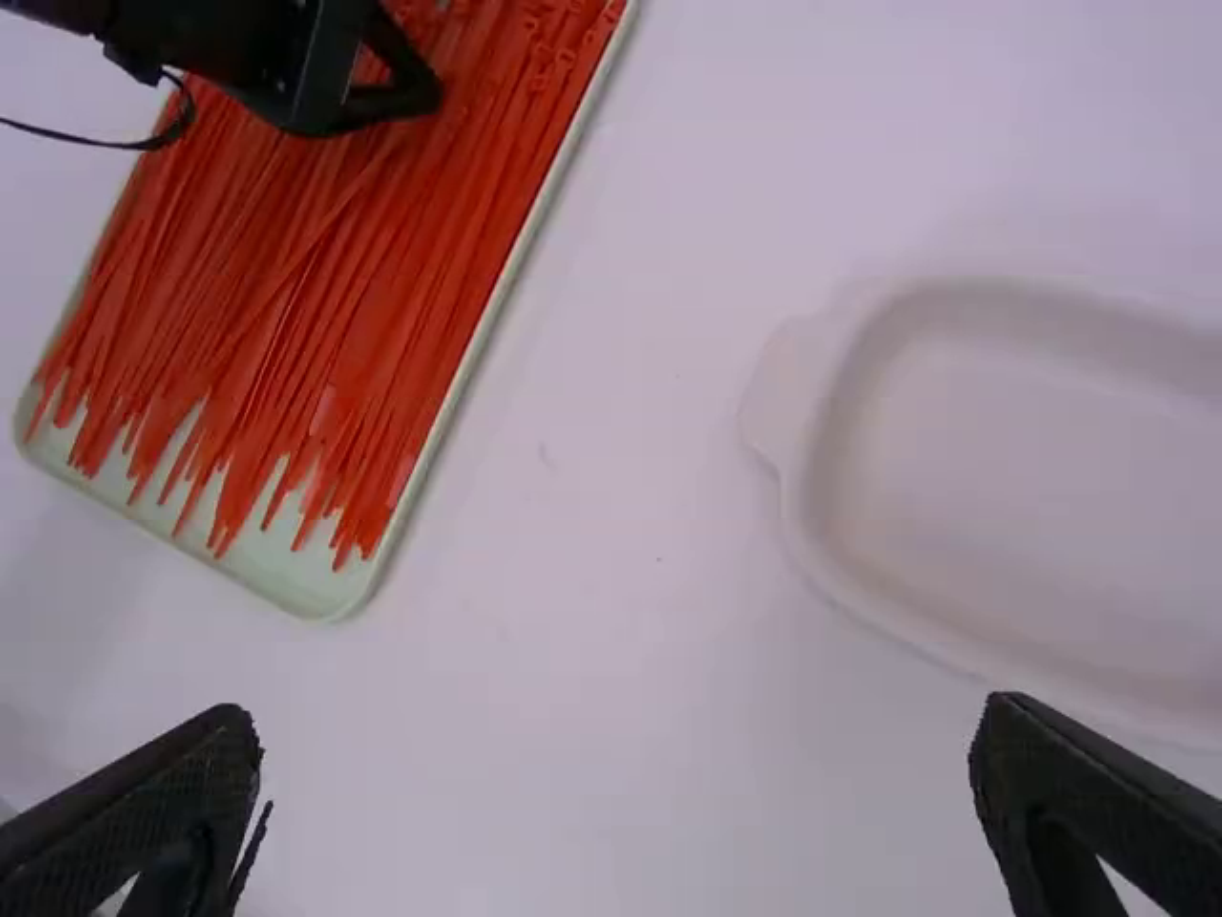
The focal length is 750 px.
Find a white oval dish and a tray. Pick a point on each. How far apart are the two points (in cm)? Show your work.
White oval dish: pixel (1030, 497), depth: about 29.5 cm
Tray: pixel (287, 574), depth: about 37.6 cm
Difference across the image: about 33.2 cm
Depth difference = 37.6 - 29.5 = 8.1 cm
Distance = sqrt(difference across the image^2 + depth difference^2) = sqrt(33.2^2 + 8.1^2) = 34.2 cm
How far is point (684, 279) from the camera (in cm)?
35.1
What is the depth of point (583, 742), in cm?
32.6
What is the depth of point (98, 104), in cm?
47.1
